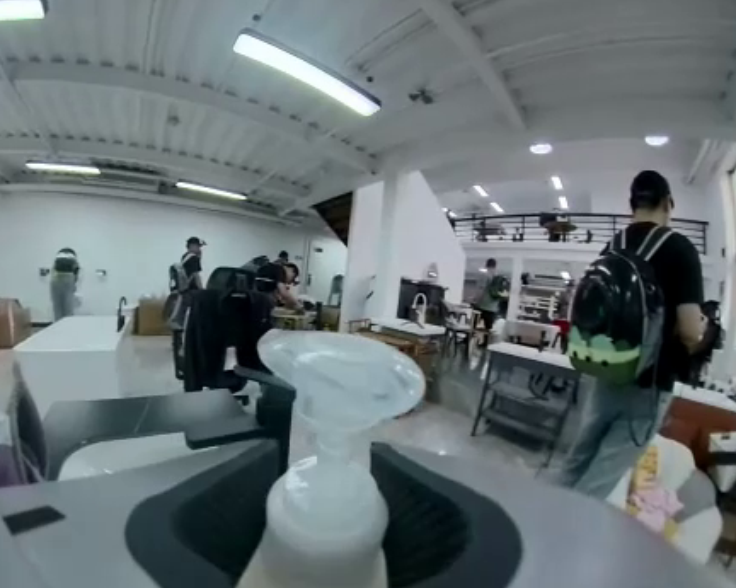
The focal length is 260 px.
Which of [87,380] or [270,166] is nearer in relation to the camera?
[87,380]

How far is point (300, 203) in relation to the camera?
4.82 metres

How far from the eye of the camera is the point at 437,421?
7.154 ft

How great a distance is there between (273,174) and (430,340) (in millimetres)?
3726

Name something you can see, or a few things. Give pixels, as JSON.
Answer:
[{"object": "soap dispenser", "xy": [314, 563]}]

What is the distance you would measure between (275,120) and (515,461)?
3.93 metres

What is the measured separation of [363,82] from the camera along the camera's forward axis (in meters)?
2.07

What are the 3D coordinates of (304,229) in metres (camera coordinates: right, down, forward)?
(-1.437, -1.514, 5.752)

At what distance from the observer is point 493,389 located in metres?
2.11

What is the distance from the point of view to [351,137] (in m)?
3.06

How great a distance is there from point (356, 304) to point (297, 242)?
251.4 centimetres

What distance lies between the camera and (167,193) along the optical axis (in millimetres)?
3841

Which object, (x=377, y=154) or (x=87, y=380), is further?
(x=377, y=154)

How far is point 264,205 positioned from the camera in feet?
17.04

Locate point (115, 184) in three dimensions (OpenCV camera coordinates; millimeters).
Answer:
(-4285, -2079, 3069)

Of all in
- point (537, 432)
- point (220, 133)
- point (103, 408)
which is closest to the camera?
point (103, 408)

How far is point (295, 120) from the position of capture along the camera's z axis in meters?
2.67

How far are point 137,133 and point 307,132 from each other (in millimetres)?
2359
